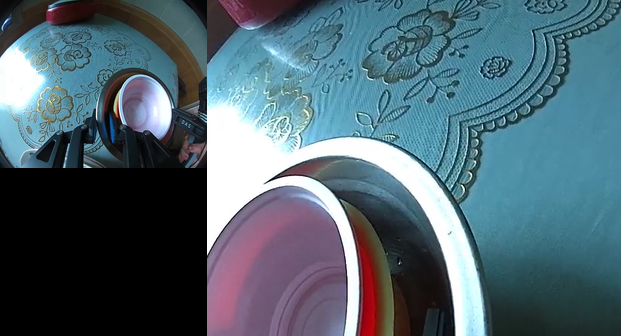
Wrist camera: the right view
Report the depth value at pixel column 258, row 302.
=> 16 cm.
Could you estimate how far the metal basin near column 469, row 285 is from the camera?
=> 9 cm.
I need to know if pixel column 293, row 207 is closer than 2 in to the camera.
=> No.
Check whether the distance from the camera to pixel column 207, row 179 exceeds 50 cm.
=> No.
